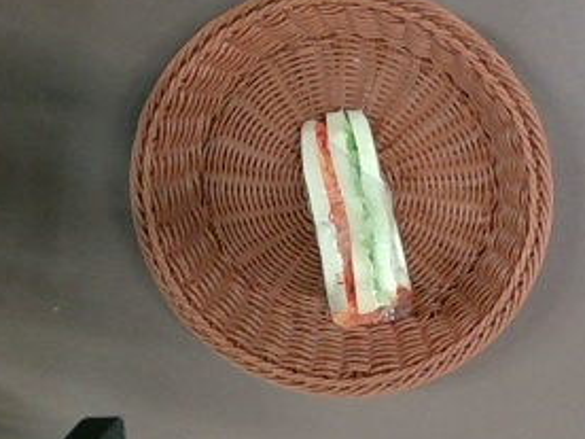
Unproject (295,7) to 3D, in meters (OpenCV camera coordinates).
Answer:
(0.003, -0.144, 0.557)

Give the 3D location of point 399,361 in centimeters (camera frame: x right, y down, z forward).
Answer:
(7.9, 10.3, 60.0)

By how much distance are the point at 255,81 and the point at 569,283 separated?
0.279m

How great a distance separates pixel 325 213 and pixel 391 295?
7.1cm

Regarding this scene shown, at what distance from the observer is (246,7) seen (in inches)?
21.96

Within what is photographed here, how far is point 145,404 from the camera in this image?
704 mm

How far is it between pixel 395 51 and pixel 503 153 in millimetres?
105

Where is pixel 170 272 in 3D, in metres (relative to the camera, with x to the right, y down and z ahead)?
(-0.085, 0.037, 0.618)

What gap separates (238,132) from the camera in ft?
2.038

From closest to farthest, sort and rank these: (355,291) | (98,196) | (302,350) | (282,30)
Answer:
(355,291), (282,30), (302,350), (98,196)

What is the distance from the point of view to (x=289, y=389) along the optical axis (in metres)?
0.676

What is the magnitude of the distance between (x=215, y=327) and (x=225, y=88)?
6.85 inches

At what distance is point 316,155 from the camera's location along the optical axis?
56.2cm

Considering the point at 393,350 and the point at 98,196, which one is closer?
the point at 393,350

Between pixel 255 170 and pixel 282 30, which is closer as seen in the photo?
pixel 282 30

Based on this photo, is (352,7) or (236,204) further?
(236,204)

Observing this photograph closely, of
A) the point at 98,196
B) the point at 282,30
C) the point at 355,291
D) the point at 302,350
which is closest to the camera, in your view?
the point at 355,291

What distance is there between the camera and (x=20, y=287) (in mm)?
700

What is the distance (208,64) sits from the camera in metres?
0.582

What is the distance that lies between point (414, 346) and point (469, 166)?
0.138 meters

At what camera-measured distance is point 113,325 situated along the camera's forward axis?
692mm

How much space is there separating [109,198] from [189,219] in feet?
0.243

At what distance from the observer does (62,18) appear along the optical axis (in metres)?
0.636
